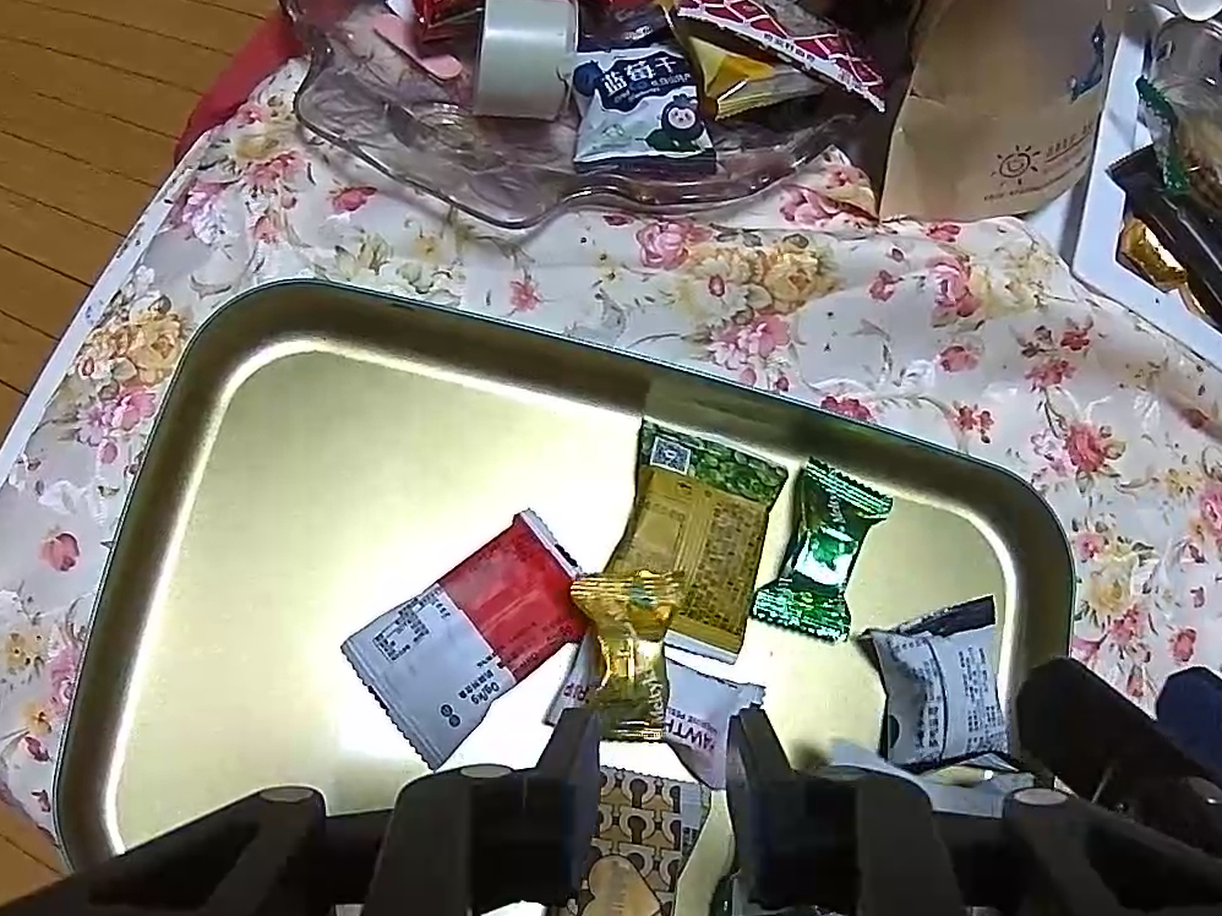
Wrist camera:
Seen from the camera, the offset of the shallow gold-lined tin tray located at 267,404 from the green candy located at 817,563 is 18 cm left, 5 cm up and 2 cm back.
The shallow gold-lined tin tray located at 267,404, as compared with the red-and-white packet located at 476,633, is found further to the left in the image.
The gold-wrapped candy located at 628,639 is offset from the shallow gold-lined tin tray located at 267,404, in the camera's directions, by 12 cm right, 7 cm down and 1 cm back.
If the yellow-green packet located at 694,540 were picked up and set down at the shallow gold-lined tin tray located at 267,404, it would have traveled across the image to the left.
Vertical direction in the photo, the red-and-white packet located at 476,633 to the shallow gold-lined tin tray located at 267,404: up.
